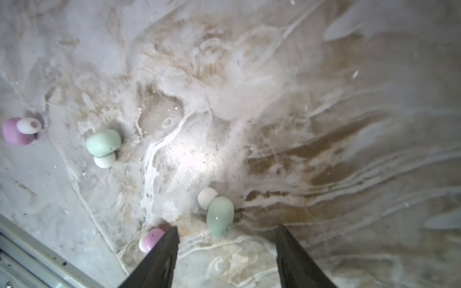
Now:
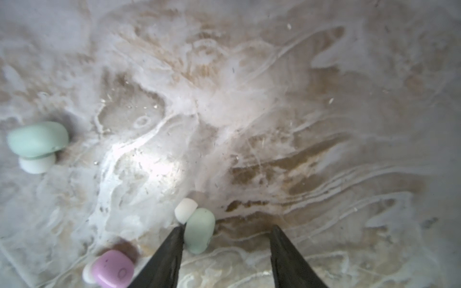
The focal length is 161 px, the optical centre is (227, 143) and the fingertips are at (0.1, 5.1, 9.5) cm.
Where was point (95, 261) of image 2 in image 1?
[145, 235]
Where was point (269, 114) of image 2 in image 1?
[279, 101]
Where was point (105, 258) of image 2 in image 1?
[151, 233]
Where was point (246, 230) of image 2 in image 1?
[267, 220]
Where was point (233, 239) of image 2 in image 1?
[256, 228]
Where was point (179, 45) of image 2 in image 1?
[189, 50]
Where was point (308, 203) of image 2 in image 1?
[337, 195]
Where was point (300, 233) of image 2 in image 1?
[330, 229]
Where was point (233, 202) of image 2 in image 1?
[251, 192]
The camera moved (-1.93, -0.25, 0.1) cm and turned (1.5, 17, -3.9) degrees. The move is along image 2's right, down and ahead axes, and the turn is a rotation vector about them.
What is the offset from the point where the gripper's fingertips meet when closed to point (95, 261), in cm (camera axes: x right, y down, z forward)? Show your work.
Match in image 1: (145, 235)
Lens distortion: small
Without the rotation = (145, 235) rotated by (-1.5, -17, 3.9) degrees = (60, 255)
Parallax in x = 60 - 95 = -35 px
Pixels from centre = 60 - 227 = -167 px
Depth = (focal length * move right - pixels from centre * move ahead) / parallax = (161 * (-1.93) - (-167) * 0.1) / (-35) = (-310.73 - (-16.7)) / (-35) = -294.03 / (-35) = 8.4 cm
Right of the camera ≈ -6.9 cm
Down from the camera ≈ 5.8 cm
From the fingertips = (right, down, depth) - fingertips = (-6.9, 5.8, 8.4) - (0.1, 5.1, 9.5) = (-7.0, 0.7, -1.1) cm
Would the fingertips close on that exact spot? no
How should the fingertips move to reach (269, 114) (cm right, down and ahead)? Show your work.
Match in image 1: (279, 101)
Lens distortion: small
Without the rotation = (279, 101) rotated by (-1.5, -17, 3.9) degrees = (232, 109)
Parallax in x = 232 - 269 = -37 px
Pixels from centre = 232 - 227 = 5 px
Depth = (focal length * move right - pixels from centre * move ahead) / parallax = (161 * (-1.93) - 5 * 0.1) / (-37) = (-310.73 - 0.5) / (-37) = -311.23 / (-37) = 8.4 cm
Right of the camera = (x - centre x) * depth / focal length = (269 - 227) * 8.4 / 161 = 2.2 cm
Down from the camera = (y - centre y) * depth / focal length = (114 - 143) * 8.4 / 161 = -1.5 cm
From the fingertips = (right, down, depth) - fingertips = (2.2, -1.5, 8.4) - (0.1, 5.1, 9.5) = (2.1, -6.6, -1.1) cm
Would the fingertips close on that exact spot? no
